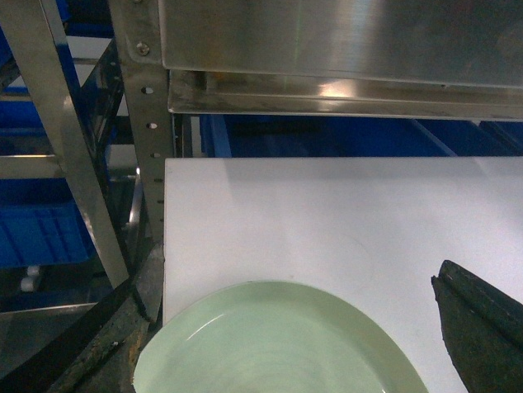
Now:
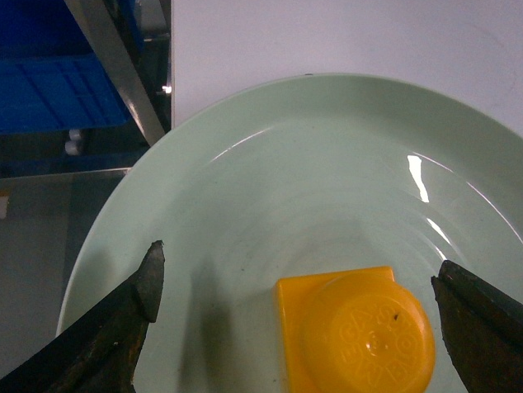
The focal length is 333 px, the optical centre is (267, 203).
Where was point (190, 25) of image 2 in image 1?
[175, 224]
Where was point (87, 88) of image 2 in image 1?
[57, 230]
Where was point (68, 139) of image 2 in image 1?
[25, 276]
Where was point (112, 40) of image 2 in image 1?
[98, 204]
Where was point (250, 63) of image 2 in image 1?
[214, 251]
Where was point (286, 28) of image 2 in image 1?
[238, 226]
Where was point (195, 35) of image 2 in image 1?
[178, 232]
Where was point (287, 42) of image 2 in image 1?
[238, 236]
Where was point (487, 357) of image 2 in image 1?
on the gripper
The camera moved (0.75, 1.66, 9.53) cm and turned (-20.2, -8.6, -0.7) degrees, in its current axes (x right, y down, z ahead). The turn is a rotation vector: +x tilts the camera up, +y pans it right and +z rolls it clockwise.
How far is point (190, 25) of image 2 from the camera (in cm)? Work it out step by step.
Match in image 1: (175, 224)
Lens distortion: small
Without the rotation = (175, 224) rotated by (20.2, 8.6, 0.7) degrees = (225, 104)
Shift in y = 104 - 25 = 79 px
Pixels from centre = 104 - 203 = -99 px
Depth = (focal length × move down - pixels from centre × move ahead) / shift = (333 × 1.66 - (-99) × 9.53) / 79 = (552.78 - (-943.47)) / 79 = 1496.25 / 79 = 18.9 cm
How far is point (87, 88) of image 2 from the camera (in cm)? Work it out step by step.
Match in image 1: (57, 230)
Lens distortion: small
Without the rotation = (57, 230) rotated by (20.2, 8.6, 0.7) degrees = (116, 110)
Shift in x = 116 - 87 = 29 px
Pixels from centre = 116 - 267 = -151 px
Depth = (focal length × move right - pixels from centre × move ahead) / shift = (333 × 0.75 - (-151) × 9.53) / 29 = (249.75 - (-1439.03)) / 29 = 1688.78 / 29 = 58.2 cm
